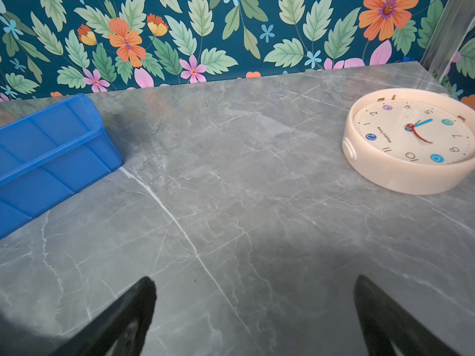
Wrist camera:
Prompt: Compute the distance between the fingertips and the cream round clock. Tell me briefly.
Response: 0.212 m, roughly.

Prompt: What direction, left or right, puts the gripper in line with the bright blue bin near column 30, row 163? Tell me briefly.
Response: I'd say left.

Prompt: Advance the TCP 0.11 m along its approach direction: would it remain short of the bright blue bin? Yes or no?
Response: yes

